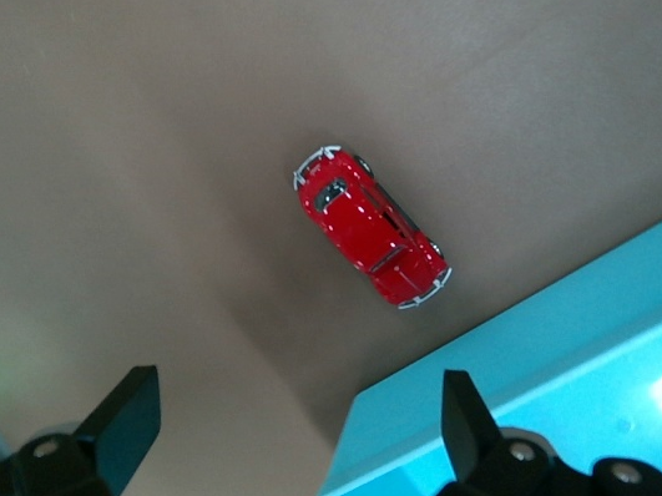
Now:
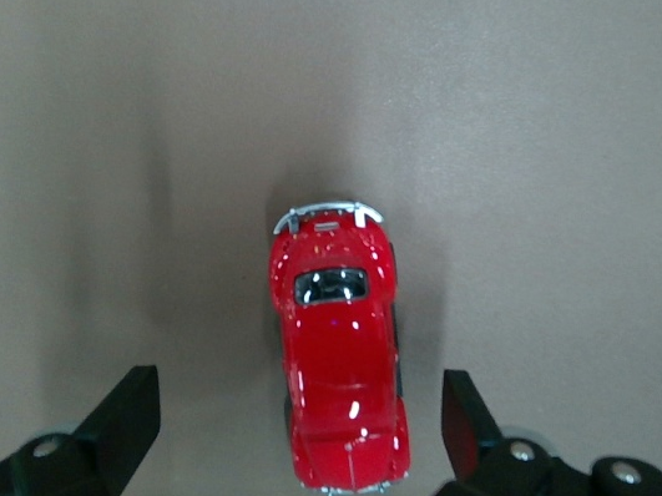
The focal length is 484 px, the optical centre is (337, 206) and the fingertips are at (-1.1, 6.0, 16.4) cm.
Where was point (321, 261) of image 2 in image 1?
[319, 187]
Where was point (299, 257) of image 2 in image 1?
[311, 193]
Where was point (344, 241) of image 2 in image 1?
[327, 170]
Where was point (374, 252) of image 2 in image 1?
[347, 166]
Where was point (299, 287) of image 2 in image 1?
[316, 205]
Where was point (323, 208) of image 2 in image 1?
[310, 161]
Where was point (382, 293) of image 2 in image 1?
[359, 184]
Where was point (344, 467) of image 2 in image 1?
[405, 282]
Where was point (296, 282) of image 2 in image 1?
[317, 206]
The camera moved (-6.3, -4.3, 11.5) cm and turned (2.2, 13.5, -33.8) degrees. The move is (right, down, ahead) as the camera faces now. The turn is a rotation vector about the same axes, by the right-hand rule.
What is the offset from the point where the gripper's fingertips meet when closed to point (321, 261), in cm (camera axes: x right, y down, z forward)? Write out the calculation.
Match in image 1: (319, 187)
Lens distortion: small
With the camera's turn undone = (319, 187) rotated by (-2.2, -13.5, 33.8) degrees = (217, 164)
Shift in x = 217 - 321 = -104 px
Pixels from centre = 217 - 337 = -120 px
Depth = (focal length * move right - pixels from centre * move ahead) / shift = (484 * (-6.3) - (-120) * 11.5) / (-104) = (-3049.2 - (-1380)) / (-104) = -1669.2 / (-104) = 16.1 cm
Right of the camera = (x - centre x) * depth / focal length = (321 - 337) * 16.1 / 484 = -0.5 cm
Down from the camera = (y - centre y) * depth / focal length = (261 - 206) * 16.1 / 484 = 1.8 cm
Offset = (right, down, depth) - fingertips = (-0.5, 1.8, 16.1) - (-1.1, 6.0, 16.4) = (0.6, -4.2, -0.3) cm
Between the fingers? no
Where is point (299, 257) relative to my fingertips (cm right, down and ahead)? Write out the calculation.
Match in image 1: (311, 193)
Lens distortion: small
With the camera's turn undone = (311, 193) rotated by (-2.2, -13.5, 33.8) degrees = (207, 164)
Shift in y = 164 - 257 = -93 px
Pixels from centre = 164 - 206 = -42 px
Depth = (focal length * move down - pixels from centre * move ahead) / shift = (484 * (-4.3) - (-42) * 11.5) / (-93) = (-2081.2 - (-483)) / (-93) = -1598.2 / (-93) = 17.2 cm
Right of the camera = (x - centre x) * depth / focal length = (299 - 337) * 17.2 / 484 = -1.4 cm
Down from the camera = (y - centre y) * depth / focal length = (257 - 206) * 17.2 / 484 = 1.8 cm
Offset = (right, down, depth) - fingertips = (-1.4, 1.8, 17.2) - (-1.1, 6.0, 16.4) = (-0.3, -4.2, 0.8) cm
Between the fingers? no
